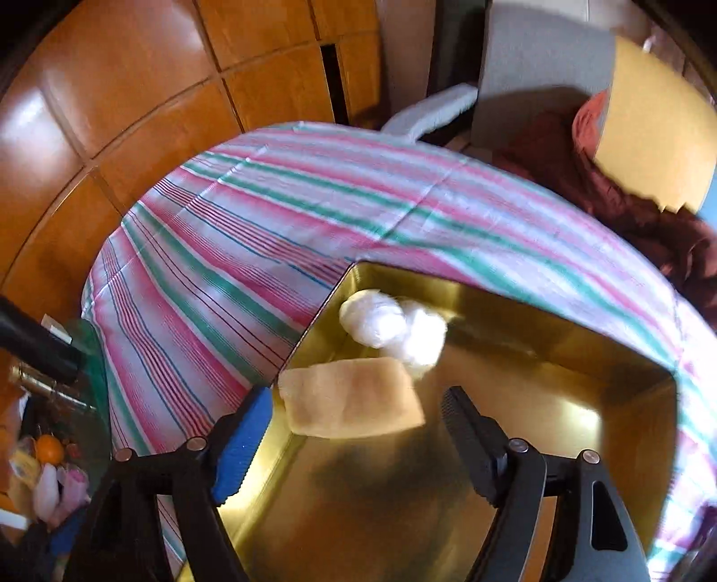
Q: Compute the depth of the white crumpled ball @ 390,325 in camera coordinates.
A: 16.1 cm
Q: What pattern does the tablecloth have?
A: Multicoloured stripes
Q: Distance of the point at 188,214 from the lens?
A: 34.8 cm
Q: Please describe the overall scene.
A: A black two-fingered gripper is held over a shiny gold container on a cloth-covered table. Inside the container are a tan, roughly rectangular piece and some white crumpled material. Brown panelling and a chair with dark reddish cloth on it are visible behind the table.
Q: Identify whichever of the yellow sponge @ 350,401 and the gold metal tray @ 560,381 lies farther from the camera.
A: the gold metal tray
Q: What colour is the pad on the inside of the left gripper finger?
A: The pad on the left gripper finger is blue.
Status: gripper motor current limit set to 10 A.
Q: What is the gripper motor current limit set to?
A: The gripper motor current limit is set to 10 A.
